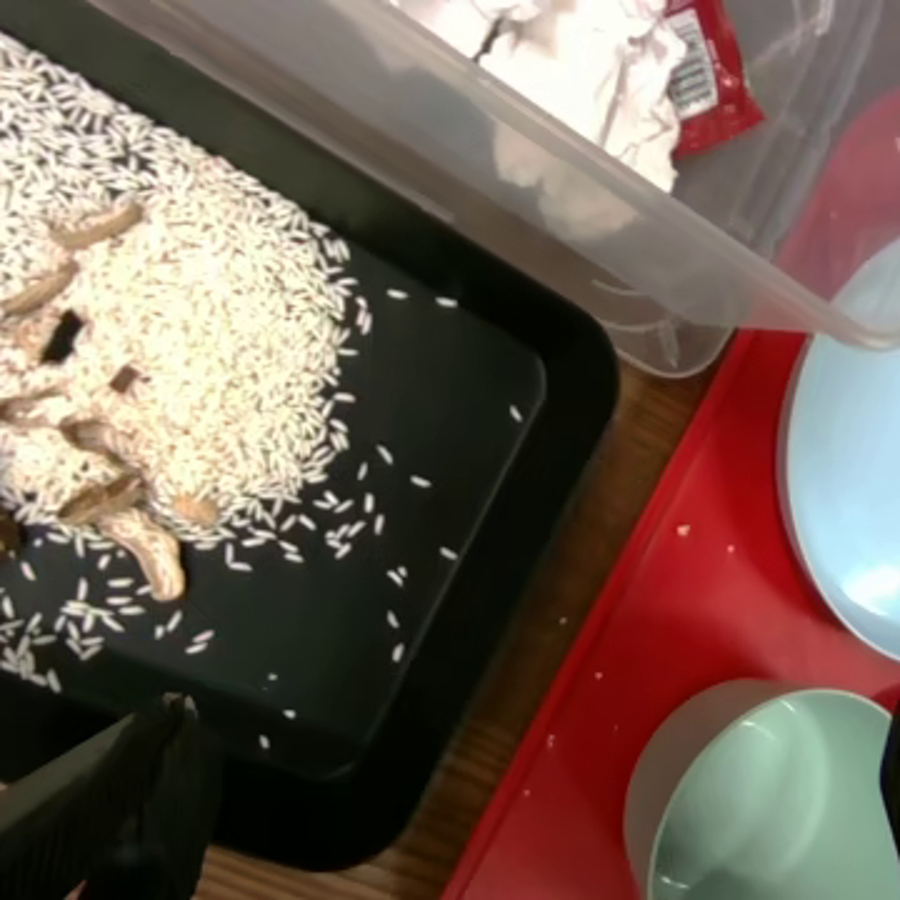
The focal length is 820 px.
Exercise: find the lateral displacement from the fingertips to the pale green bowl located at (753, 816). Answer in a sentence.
The lateral move that lines the hand up with the pale green bowl is 8.3 cm right.

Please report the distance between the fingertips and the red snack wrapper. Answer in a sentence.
The distance from the fingertips to the red snack wrapper is 25.6 cm.

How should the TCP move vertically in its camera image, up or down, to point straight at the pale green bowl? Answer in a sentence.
In the camera picture, the jaws need to travel toward the pale green bowl by going down.

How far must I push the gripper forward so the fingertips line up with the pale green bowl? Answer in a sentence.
Moving straight along its axis, the tool tip reaches the level of the pale green bowl after 16.3 cm.

